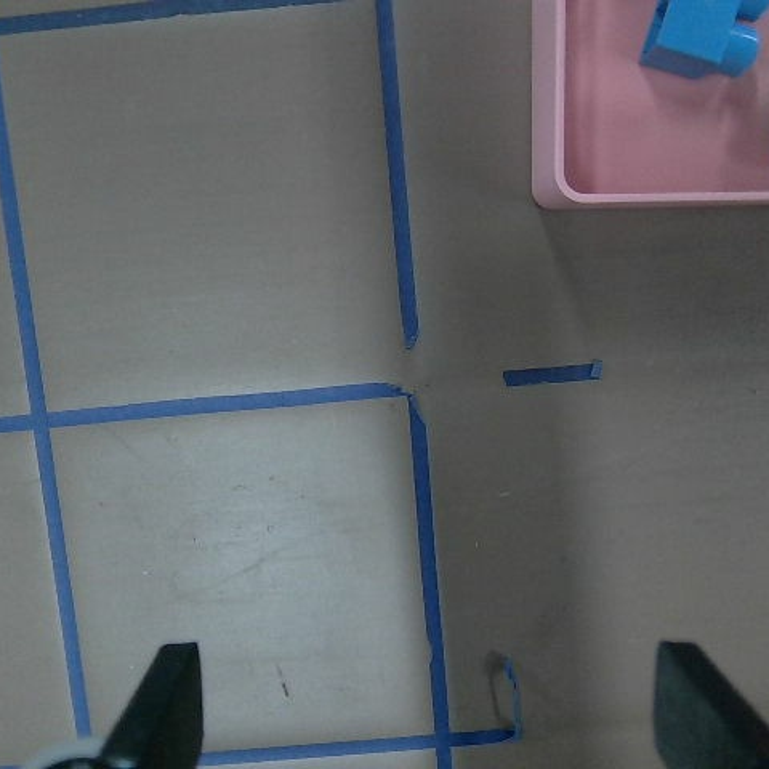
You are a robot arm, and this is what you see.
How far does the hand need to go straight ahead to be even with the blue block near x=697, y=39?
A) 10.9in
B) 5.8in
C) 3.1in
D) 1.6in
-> A) 10.9in
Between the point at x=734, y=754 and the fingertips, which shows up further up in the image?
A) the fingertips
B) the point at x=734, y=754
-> A) the fingertips
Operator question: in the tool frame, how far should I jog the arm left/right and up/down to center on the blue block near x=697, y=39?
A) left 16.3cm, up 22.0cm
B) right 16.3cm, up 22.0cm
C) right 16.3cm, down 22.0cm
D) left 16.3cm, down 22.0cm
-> B) right 16.3cm, up 22.0cm
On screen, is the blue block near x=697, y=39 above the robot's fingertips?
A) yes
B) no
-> A) yes
